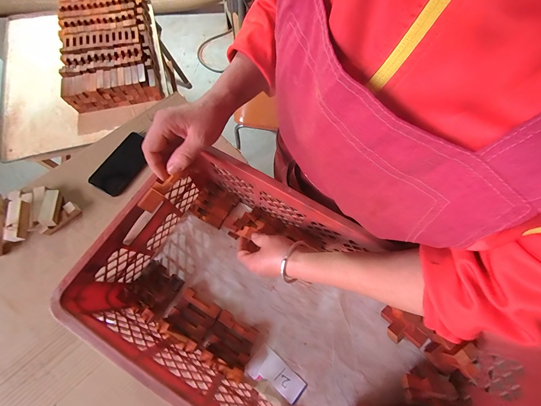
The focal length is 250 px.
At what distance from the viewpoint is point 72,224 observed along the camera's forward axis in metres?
0.542

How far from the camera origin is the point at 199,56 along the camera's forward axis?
1774mm

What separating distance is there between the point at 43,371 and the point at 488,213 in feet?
2.306

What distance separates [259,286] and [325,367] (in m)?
0.192

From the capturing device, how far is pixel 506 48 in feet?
0.420

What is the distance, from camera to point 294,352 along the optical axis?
1.533 ft

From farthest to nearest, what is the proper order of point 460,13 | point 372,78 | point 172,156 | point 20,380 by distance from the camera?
point 20,380, point 172,156, point 372,78, point 460,13

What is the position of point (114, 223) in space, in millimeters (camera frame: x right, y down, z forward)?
(-235, 31, 370)

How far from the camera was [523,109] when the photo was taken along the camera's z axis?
0.136m

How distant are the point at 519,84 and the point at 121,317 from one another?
541 millimetres

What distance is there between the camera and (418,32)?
0.158m

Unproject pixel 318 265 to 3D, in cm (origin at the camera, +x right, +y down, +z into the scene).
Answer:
(6.6, 8.6, 34.0)

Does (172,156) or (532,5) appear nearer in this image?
(532,5)

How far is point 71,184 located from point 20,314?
281mm

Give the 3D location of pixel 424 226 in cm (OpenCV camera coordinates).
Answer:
(13.1, 2.0, 20.9)

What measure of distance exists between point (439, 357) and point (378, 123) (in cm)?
48.8

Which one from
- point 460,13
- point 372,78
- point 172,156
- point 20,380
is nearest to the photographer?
point 460,13

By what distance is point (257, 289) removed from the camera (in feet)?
1.648

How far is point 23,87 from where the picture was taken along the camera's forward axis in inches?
36.56

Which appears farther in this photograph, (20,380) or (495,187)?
(20,380)

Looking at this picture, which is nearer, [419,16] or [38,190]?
[419,16]

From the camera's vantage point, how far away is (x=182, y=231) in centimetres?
54.3

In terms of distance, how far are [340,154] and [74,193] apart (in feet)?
2.031
